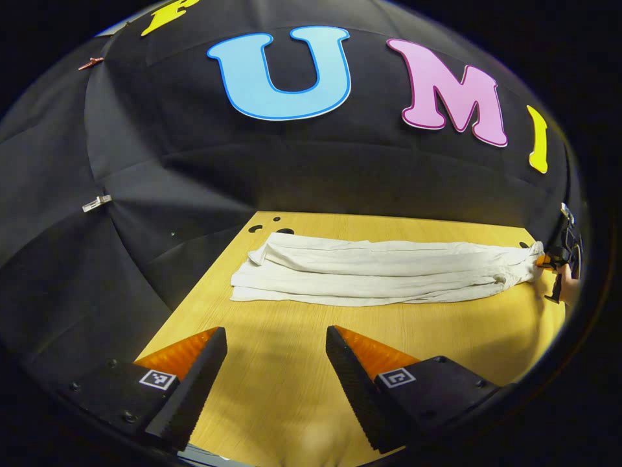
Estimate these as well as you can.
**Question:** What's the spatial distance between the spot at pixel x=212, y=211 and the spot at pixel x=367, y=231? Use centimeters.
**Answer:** 52.4 centimeters.

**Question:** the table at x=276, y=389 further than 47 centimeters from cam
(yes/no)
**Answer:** No.

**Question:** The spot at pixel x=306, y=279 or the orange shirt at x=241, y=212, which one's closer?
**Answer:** I can't answer that: there isn't an orange shirt in the photo.

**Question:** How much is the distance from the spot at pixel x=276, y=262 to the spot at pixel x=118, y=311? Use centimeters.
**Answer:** 64.9 centimeters.

